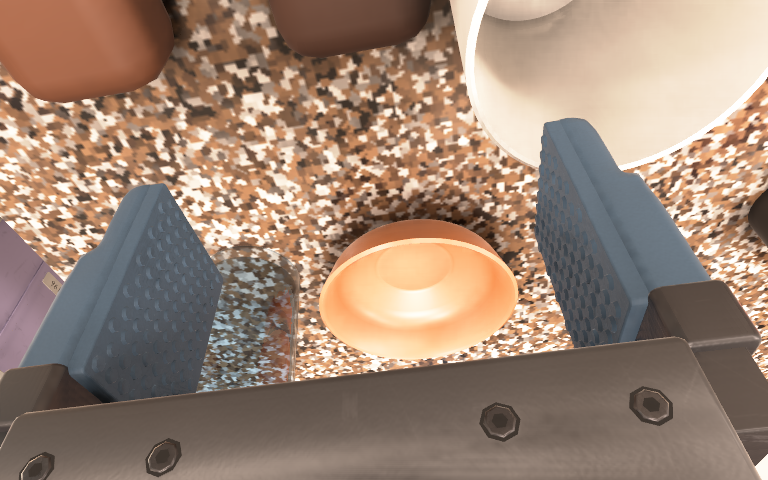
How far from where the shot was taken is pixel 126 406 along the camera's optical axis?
7.1 centimetres

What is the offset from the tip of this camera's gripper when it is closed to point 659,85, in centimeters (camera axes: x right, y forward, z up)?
(8.8, 1.7, 3.8)

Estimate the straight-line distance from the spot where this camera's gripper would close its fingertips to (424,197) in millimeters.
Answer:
150

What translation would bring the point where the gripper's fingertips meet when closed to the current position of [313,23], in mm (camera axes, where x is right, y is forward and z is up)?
(-18, 33, 63)

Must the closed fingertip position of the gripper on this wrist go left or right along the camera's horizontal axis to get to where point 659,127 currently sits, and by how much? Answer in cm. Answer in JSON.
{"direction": "right", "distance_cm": 8.4}

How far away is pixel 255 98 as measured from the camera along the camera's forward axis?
231 millimetres

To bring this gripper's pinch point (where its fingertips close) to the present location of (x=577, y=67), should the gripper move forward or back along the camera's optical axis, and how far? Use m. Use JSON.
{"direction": "forward", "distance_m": 0.041}

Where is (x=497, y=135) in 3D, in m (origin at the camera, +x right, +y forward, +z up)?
(0.030, 0.131, 0.027)

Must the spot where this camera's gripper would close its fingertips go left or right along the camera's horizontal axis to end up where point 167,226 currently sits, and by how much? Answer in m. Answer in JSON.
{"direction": "left", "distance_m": 0.047}

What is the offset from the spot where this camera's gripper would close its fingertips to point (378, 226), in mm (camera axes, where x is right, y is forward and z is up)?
(2, 161, 0)

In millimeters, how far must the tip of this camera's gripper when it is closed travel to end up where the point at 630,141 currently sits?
80

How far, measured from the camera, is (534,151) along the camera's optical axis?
0.463 feet

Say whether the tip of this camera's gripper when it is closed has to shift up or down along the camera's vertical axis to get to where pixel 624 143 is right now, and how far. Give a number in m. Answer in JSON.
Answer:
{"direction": "up", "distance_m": 0.020}

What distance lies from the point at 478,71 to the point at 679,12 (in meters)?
0.063

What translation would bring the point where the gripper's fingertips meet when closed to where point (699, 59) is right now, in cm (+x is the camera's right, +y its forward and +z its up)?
(9.4, 0.8, 4.3)

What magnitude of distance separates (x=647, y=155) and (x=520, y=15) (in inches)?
3.61

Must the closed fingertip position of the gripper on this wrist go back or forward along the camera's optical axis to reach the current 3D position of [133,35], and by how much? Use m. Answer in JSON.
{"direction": "forward", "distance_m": 0.039}

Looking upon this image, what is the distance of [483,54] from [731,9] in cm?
6.8

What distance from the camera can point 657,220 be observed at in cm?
8.7

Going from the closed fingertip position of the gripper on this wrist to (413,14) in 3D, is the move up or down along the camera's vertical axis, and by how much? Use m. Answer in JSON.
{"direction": "up", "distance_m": 0.067}
